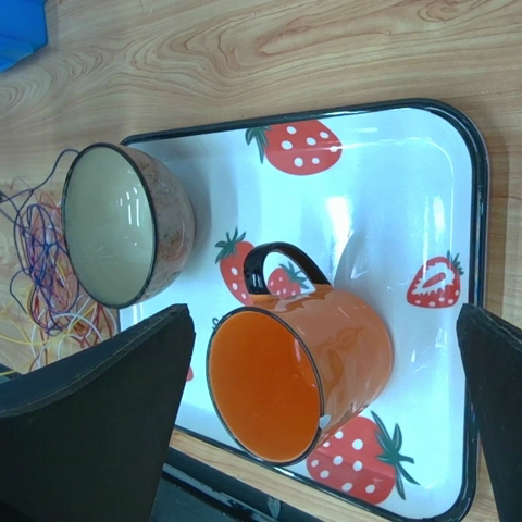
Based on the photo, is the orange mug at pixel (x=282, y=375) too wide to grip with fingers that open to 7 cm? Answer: Yes.
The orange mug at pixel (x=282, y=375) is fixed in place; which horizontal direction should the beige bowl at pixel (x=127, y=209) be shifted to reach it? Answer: Right.
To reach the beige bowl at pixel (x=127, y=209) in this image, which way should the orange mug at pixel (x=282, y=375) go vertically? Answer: Up.
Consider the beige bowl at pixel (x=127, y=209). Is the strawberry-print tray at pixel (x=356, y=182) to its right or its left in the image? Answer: Right.
